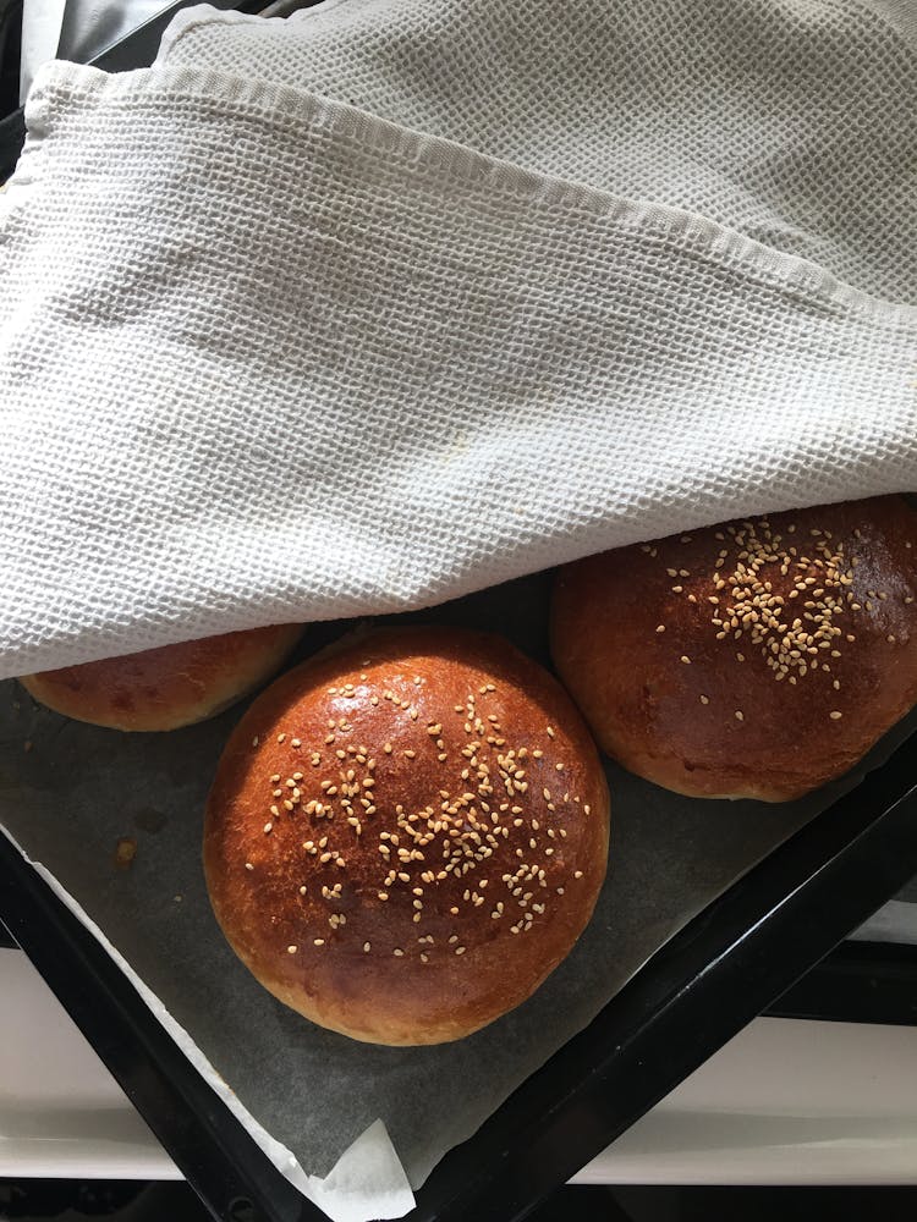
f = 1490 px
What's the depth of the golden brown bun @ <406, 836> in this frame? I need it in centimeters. 38.5 centimeters
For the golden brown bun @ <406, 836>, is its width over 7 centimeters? yes
